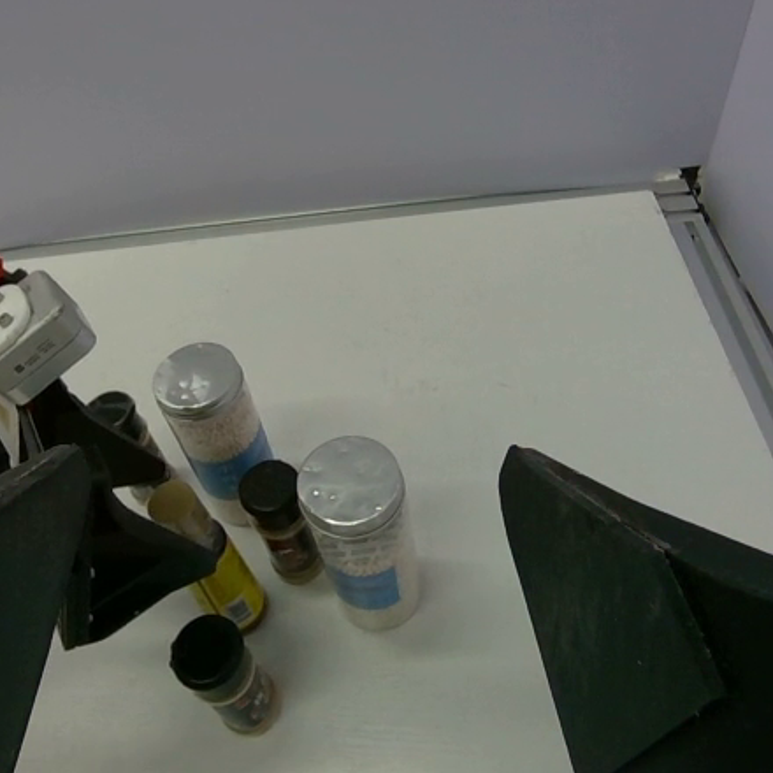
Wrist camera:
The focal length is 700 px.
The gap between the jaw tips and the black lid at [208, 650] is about 262 millimeters.
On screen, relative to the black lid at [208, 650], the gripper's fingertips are higher.
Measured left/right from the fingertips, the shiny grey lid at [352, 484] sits 33 millimeters to the right.
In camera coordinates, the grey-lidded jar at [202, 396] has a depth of 432 millimeters.
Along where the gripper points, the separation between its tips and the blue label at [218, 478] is 175 millimeters.
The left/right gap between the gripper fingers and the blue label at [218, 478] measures 51 millimeters to the left.
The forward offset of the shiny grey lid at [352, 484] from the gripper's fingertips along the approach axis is 112 millimeters.
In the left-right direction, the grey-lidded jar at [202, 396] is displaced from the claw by 55 millimeters to the left.
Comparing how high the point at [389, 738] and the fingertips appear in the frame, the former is lower.
